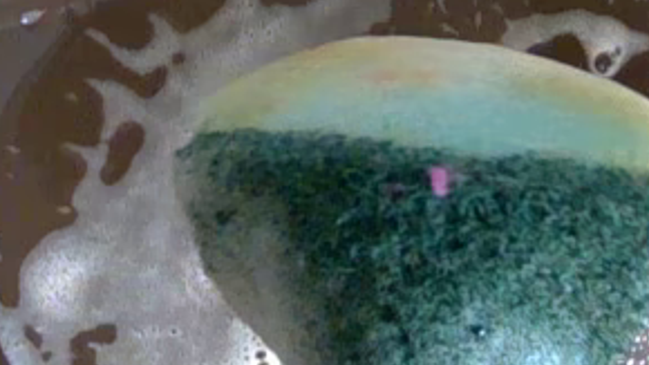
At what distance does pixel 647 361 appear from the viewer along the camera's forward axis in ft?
1.01

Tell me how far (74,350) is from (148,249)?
39 millimetres

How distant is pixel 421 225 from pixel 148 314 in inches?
7.41

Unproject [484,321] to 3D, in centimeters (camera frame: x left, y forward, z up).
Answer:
(-1.6, 7.1, -1.4)

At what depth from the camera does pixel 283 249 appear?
0.248 ft

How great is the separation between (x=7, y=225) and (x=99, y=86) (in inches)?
1.90

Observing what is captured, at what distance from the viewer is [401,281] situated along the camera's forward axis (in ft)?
0.23

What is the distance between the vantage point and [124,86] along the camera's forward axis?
224 mm

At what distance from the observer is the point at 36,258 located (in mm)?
231

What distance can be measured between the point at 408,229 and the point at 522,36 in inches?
7.84

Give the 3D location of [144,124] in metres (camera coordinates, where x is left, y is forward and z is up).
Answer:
(0.053, 0.228, 0.018)

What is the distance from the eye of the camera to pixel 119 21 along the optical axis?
219 mm

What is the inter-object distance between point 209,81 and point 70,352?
0.311 feet

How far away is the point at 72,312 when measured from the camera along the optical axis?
0.24 metres

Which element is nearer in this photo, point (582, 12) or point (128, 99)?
point (128, 99)

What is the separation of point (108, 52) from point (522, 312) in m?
0.18

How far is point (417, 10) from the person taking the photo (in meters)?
0.24

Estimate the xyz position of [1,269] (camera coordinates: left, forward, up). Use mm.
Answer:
(93, 229, -25)

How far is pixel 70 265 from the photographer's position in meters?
0.23

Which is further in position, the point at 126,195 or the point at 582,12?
the point at 582,12
